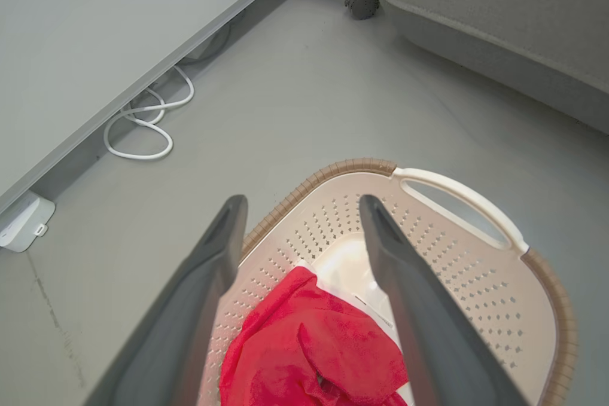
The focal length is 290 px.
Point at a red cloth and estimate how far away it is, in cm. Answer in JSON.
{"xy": [308, 337], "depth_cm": 26.6}
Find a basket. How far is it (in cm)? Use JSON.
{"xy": [496, 276], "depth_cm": 24.9}
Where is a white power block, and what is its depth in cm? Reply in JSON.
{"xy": [15, 228], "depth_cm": 44.7}
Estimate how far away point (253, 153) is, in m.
0.481
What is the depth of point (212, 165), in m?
0.481
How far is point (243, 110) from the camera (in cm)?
52.5
